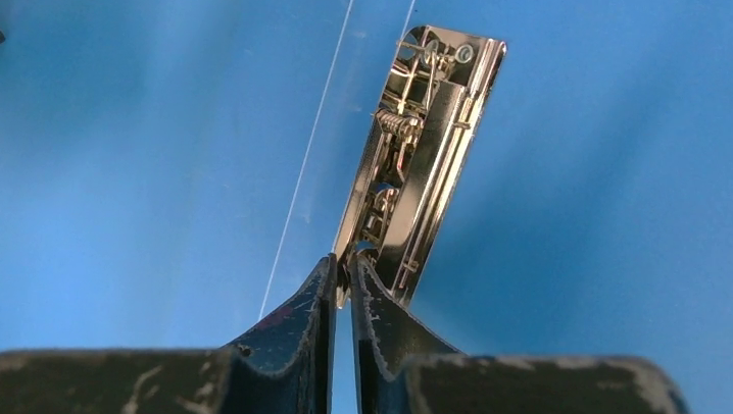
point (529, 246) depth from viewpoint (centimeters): 15.4
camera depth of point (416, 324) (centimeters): 8.9
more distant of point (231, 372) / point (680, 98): point (680, 98)
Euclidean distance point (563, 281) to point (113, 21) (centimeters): 18.5
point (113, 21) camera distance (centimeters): 15.6
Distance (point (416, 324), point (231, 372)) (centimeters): 5.7
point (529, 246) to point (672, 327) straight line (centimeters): 5.7
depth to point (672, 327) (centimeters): 15.4
